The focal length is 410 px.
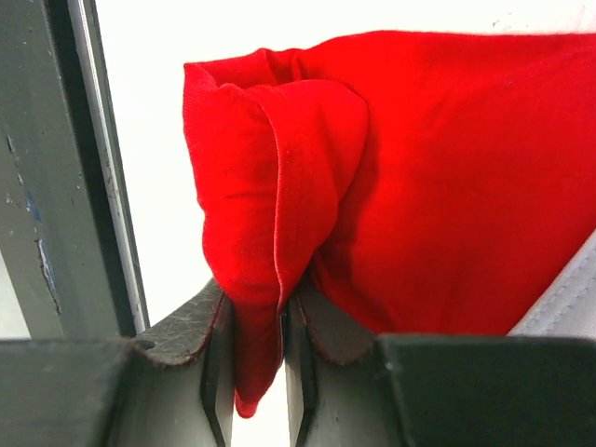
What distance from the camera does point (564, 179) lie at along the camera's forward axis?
8.6cm

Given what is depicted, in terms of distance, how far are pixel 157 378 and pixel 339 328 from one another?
49mm

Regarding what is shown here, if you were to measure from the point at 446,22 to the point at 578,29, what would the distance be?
0.027 metres

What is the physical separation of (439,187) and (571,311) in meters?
0.036

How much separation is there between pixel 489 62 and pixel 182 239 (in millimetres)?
137

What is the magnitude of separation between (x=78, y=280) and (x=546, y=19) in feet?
0.870

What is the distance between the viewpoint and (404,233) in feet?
0.343

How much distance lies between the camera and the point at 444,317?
106 mm

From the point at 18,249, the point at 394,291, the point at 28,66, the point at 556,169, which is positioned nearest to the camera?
the point at 556,169

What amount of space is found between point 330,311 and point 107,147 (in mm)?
165

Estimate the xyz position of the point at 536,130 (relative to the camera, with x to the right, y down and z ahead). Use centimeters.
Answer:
(4.9, -1.9, 8.7)

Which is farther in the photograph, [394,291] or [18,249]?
[18,249]

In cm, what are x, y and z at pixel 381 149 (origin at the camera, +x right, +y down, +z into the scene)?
(2.1, -1.9, 10.4)

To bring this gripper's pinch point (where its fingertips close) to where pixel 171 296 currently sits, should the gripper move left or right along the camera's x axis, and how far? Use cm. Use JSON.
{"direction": "left", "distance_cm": 5.1}

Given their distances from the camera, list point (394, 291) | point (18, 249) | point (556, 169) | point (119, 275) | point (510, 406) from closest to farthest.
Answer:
point (510, 406) < point (556, 169) < point (394, 291) < point (119, 275) < point (18, 249)

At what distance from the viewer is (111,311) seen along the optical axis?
24.5 centimetres

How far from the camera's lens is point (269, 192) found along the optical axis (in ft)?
0.295

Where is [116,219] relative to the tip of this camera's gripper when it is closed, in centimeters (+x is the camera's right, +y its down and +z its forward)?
(-8.9, -2.0, 7.4)

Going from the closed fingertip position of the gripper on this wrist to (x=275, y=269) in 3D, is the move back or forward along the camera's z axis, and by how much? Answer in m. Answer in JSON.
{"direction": "back", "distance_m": 0.050}

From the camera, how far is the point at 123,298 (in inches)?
9.52

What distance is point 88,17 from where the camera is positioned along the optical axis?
16.1 cm

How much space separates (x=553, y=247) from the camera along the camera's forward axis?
0.295 feet

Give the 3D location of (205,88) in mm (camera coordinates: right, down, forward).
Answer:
(-21, -30, 89)

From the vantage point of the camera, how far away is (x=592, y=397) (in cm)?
3.3

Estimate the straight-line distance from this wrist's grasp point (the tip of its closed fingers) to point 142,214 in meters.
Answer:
0.077

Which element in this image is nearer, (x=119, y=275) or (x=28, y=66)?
(x=28, y=66)

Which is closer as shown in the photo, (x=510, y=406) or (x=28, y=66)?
(x=510, y=406)
